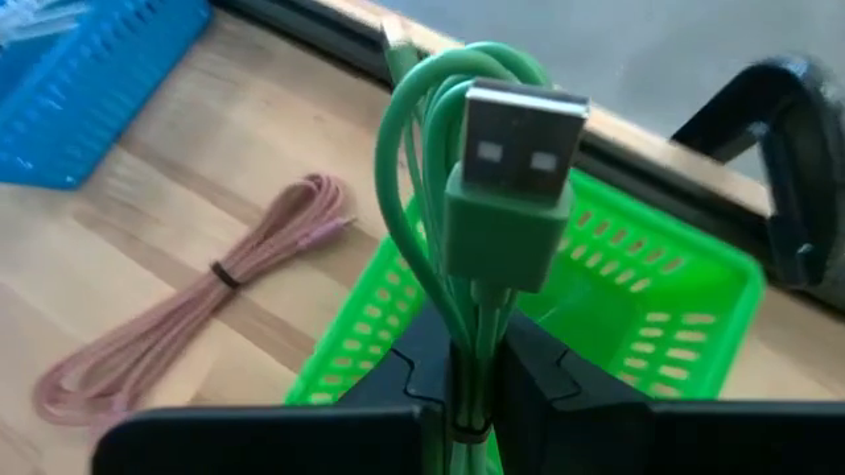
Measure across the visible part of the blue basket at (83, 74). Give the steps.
Real span ≈ 6.6 cm
Edge pixels: (38, 39), (134, 114)
Span in pixels = √((134 - 38)² + (114 - 39)²) = 122 px
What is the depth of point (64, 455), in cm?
19.5
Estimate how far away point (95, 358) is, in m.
0.203
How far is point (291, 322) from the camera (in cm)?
20.4
